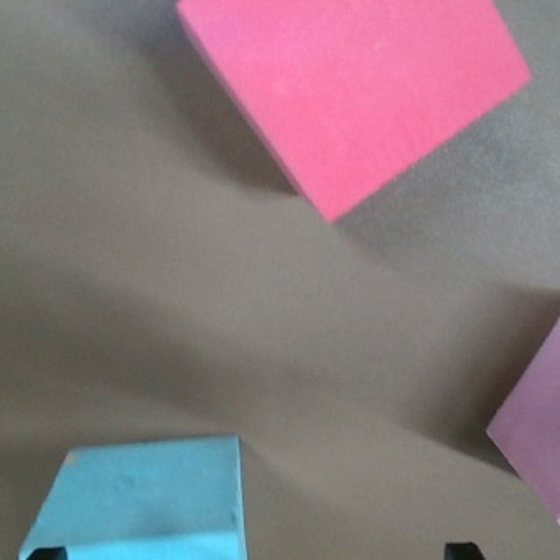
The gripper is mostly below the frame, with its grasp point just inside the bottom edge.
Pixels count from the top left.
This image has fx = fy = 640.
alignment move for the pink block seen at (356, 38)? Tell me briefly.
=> About 2.3 cm to the right and 12.4 cm up.
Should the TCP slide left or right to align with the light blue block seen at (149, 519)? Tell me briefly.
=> Left for the light blue block seen at (149, 519).
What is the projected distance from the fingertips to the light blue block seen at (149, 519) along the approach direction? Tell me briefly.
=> That'd be 2.5 cm.
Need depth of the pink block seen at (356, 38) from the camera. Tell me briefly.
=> 14.2 cm.
